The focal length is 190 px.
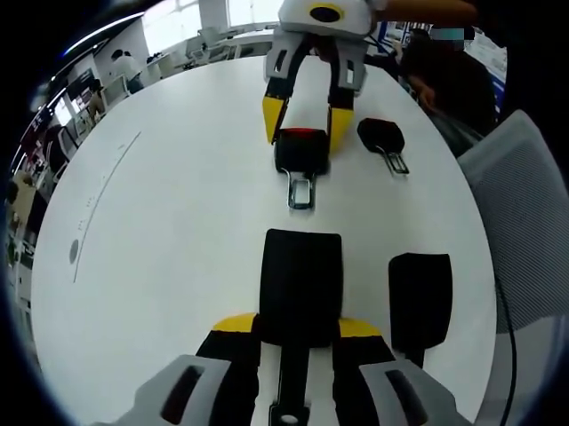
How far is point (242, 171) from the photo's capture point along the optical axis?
0.184 m

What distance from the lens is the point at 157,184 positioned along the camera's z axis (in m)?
0.179

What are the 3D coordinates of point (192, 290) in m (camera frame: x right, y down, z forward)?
(-0.082, 0.055, 0.134)

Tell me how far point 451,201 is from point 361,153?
0.453 feet

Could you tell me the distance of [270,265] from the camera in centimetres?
10.8

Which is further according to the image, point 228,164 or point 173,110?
point 173,110

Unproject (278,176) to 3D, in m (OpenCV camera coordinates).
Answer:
(-0.012, -0.048, 0.182)

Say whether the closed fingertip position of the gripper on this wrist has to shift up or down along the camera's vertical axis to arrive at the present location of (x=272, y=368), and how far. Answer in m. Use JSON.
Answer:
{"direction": "down", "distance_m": 0.051}

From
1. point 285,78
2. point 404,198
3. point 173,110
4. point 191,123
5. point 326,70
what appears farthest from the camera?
point 326,70

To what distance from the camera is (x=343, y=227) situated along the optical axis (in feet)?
0.527

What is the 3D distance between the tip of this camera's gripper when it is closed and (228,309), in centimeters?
5.4

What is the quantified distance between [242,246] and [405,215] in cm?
16.1

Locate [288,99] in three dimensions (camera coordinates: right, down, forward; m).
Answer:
(-0.003, -0.126, 0.161)

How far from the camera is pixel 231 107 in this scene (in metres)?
0.242

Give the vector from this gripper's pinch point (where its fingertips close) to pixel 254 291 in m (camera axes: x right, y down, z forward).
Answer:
(-0.032, -0.007, 0.021)

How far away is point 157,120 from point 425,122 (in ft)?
1.673

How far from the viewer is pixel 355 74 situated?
134 millimetres

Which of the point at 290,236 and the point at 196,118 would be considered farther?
the point at 196,118

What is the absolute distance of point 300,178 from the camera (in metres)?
0.179

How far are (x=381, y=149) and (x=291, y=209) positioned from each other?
13.3 cm

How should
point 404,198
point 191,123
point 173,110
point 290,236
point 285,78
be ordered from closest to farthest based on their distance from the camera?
point 290,236 < point 285,78 < point 404,198 < point 191,123 < point 173,110

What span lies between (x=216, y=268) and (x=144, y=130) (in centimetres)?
31.5

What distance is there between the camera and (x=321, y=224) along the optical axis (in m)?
0.162

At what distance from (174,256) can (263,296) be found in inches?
3.92

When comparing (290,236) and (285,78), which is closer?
(290,236)

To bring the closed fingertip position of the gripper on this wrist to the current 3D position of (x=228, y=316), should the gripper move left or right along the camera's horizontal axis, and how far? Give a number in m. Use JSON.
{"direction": "left", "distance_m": 0.053}

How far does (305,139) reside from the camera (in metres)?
0.169
